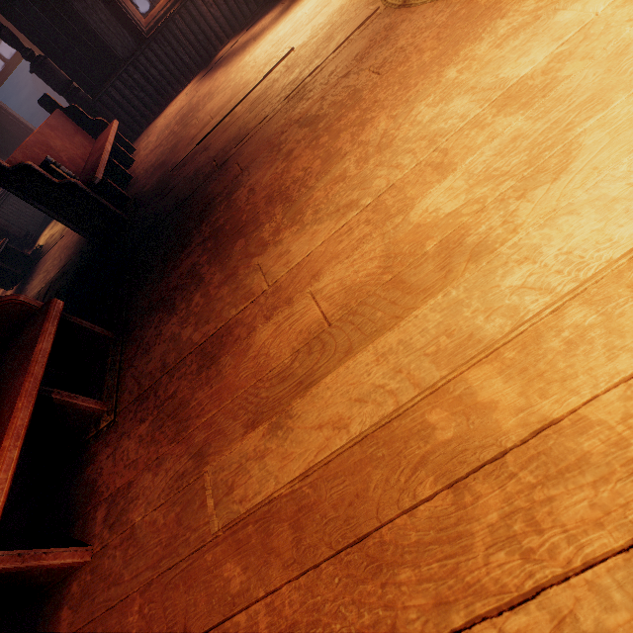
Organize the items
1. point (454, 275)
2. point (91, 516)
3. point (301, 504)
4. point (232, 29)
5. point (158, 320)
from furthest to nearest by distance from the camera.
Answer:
1. point (232, 29)
2. point (158, 320)
3. point (91, 516)
4. point (454, 275)
5. point (301, 504)

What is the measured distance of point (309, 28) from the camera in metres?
3.63

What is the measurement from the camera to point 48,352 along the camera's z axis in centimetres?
175

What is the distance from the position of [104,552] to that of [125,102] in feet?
24.4

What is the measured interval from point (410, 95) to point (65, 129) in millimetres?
5527

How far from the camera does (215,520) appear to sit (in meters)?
1.20

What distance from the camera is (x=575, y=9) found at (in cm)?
148

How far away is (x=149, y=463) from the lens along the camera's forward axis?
1.57 metres

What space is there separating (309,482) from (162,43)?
770 centimetres

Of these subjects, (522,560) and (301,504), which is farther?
(301,504)

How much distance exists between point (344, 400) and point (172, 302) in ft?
5.35

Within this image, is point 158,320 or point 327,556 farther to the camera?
point 158,320

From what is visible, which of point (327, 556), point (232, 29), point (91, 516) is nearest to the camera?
point (327, 556)

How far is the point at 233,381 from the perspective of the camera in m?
1.53

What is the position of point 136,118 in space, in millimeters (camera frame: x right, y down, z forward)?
(-3558, -3931, 6273)

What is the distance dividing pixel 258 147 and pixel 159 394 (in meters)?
2.16

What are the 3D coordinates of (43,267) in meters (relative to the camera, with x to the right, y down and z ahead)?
(-4.64, -0.83, 5.37)

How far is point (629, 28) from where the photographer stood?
1.26m

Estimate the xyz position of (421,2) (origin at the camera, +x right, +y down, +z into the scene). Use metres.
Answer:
(0.78, -2.32, 2.34)

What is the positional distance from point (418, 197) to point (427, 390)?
896mm

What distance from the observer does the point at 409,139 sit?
1.68m

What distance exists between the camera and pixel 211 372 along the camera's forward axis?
1.65m

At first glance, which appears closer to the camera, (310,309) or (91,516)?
(310,309)
